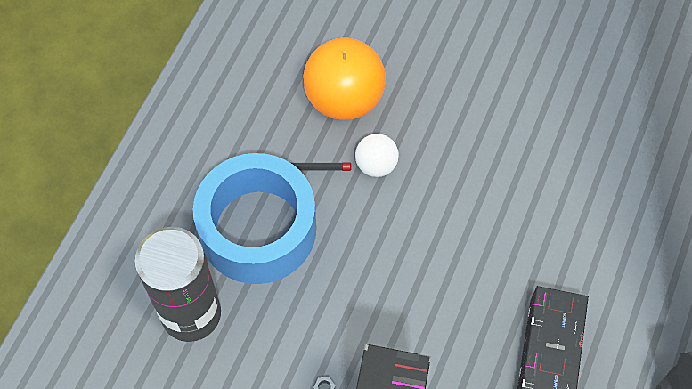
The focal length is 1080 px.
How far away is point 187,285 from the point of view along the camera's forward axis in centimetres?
81.9

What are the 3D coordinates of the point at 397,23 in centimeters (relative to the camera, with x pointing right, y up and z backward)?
(5.2, 17.1, -107.8)

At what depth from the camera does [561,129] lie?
102.5cm

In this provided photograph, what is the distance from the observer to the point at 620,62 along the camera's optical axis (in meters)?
1.057

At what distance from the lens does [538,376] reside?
0.881m

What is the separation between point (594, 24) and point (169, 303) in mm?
519

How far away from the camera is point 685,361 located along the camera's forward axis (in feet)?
2.692

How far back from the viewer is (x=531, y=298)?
3.099ft

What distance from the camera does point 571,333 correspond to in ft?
2.944

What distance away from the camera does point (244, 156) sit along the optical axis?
958mm

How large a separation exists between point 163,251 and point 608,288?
0.396 metres

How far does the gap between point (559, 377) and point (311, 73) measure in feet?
1.141

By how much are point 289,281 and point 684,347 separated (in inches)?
13.64

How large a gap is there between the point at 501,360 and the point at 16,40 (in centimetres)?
156.0

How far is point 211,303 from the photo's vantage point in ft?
2.918

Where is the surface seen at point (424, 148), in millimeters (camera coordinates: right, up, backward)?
(74, 44, -1016)

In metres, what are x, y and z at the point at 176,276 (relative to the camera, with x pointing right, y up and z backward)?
(-0.129, -0.062, -0.816)
